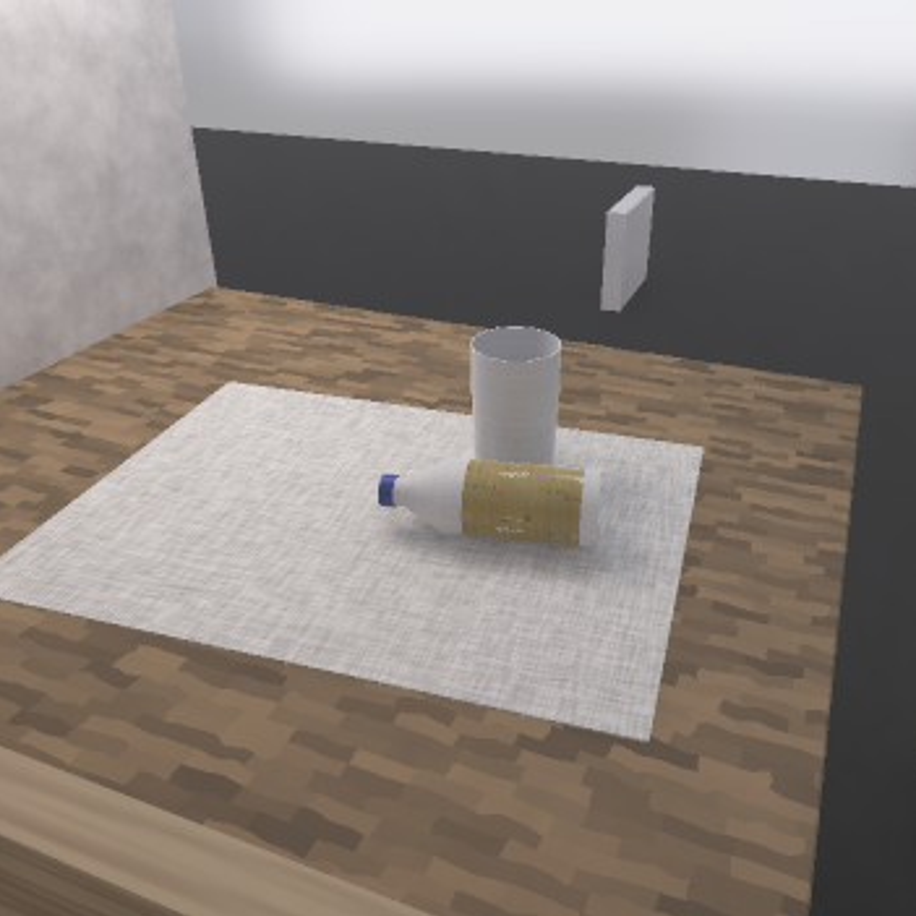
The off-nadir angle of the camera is 60°.
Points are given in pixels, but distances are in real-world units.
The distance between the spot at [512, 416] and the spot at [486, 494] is 4.2 in.
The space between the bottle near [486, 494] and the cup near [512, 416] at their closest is 1.7 in.
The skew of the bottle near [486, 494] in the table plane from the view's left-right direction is 11°.
